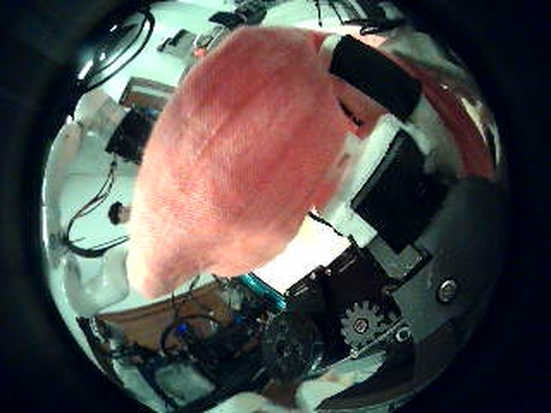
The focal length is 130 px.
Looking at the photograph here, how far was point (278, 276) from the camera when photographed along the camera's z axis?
0.27 meters

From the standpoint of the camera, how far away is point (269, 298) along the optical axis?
0.34m

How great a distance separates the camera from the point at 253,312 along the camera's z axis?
296mm

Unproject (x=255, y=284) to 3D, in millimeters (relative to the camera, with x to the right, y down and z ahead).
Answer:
(-52, 265, 377)

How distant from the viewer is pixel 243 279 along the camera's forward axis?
407 millimetres

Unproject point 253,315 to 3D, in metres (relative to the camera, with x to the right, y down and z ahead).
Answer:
(-0.049, 0.314, 0.287)

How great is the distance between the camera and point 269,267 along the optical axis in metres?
0.28

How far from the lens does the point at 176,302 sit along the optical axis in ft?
3.33

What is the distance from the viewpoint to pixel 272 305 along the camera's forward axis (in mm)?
334

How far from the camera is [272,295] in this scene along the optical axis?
336 mm

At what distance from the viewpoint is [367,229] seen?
6.82 inches
